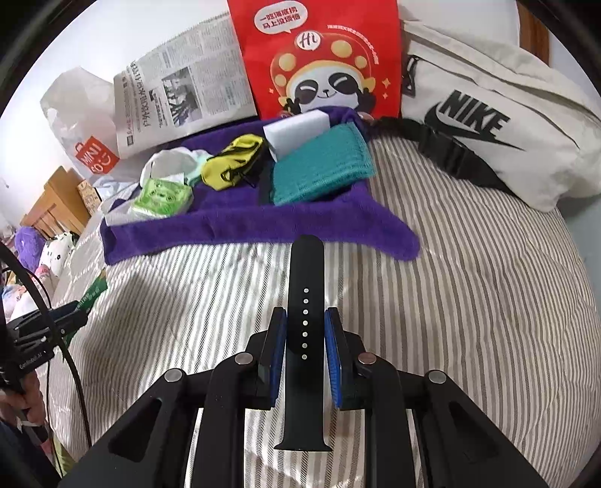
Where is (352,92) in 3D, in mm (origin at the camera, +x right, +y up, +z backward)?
(69, 235, -271)

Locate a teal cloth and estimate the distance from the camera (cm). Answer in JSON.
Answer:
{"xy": [319, 169], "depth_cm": 20.0}

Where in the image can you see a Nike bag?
(488, 124)

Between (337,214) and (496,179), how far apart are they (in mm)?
227

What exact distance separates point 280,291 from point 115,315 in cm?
21.1

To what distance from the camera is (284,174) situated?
229 mm

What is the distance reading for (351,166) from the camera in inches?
7.22

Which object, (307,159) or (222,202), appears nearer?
(307,159)

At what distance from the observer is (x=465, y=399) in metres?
0.051

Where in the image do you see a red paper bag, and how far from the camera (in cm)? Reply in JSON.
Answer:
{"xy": [319, 56], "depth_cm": 23.1}

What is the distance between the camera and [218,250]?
0.222 m

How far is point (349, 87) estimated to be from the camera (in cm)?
26.5

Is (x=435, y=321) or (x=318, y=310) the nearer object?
(x=318, y=310)

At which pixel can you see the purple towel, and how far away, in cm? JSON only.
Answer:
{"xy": [244, 225], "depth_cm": 20.3}

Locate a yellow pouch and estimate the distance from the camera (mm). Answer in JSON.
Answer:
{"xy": [233, 161], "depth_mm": 248}

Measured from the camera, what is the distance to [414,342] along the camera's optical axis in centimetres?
14.4

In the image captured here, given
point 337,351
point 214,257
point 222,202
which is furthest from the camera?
point 222,202

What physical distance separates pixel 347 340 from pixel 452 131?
289 mm

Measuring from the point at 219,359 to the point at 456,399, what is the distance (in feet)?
0.532

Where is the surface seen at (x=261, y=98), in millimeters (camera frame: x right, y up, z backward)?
(-68, 243, -298)

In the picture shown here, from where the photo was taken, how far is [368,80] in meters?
0.251

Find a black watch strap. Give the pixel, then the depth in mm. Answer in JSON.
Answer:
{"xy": [304, 338], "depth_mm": 117}

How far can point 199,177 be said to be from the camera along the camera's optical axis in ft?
0.967
